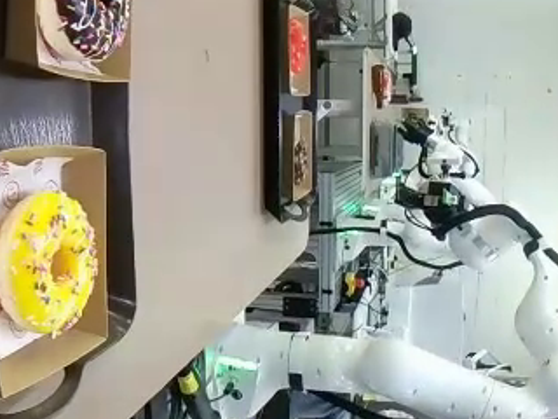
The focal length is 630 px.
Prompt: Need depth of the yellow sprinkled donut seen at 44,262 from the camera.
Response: Somewhere near 38.2 centimeters.

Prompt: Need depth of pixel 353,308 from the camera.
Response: Somewhere near 279.2 centimeters.

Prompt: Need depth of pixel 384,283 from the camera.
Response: Somewhere near 289.4 centimeters.

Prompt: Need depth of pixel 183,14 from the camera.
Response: Somewhere near 66.1 centimeters.

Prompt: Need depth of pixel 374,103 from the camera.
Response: Somewhere near 254.8 centimeters.

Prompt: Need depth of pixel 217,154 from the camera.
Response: Somewhere near 77.5 centimeters.

